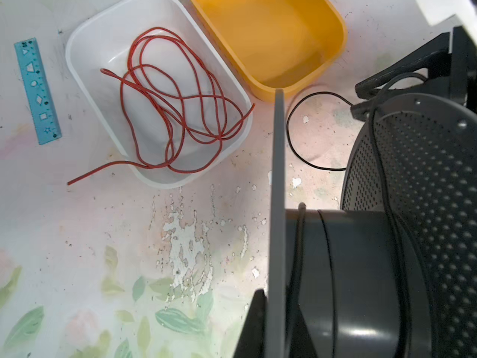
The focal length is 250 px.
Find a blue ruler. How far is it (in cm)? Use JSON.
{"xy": [27, 48], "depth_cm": 38.8}
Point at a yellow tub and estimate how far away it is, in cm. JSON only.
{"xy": [275, 23], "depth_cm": 43.0}
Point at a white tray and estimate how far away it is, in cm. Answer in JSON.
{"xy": [99, 43], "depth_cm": 36.0}
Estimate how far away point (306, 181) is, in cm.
38.1
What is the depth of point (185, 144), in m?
0.37
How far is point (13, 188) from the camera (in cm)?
34.7
